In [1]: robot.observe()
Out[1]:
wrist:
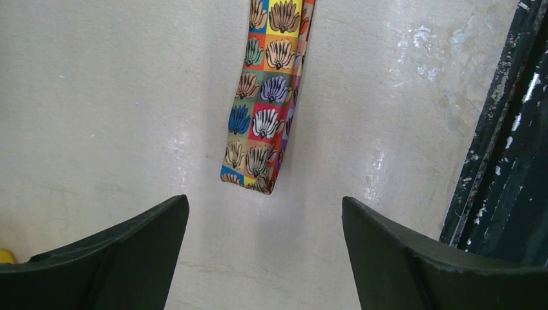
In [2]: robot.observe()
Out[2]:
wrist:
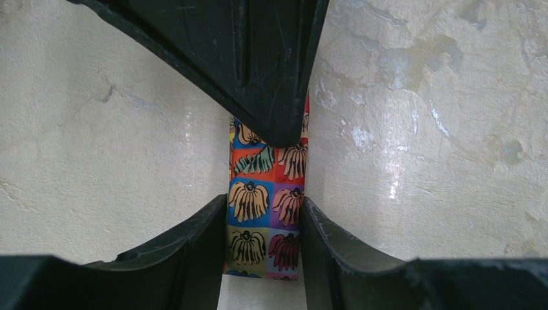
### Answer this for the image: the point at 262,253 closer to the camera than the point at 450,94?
yes

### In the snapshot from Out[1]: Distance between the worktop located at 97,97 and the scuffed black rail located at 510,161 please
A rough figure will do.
They're about 30 cm apart.

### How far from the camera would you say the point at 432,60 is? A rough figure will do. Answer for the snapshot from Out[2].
The camera is 16 cm from the point at 432,60.

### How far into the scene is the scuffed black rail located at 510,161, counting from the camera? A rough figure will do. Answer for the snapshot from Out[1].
About 19 cm from the camera.

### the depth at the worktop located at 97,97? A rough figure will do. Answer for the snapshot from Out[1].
Maybe 20 cm.

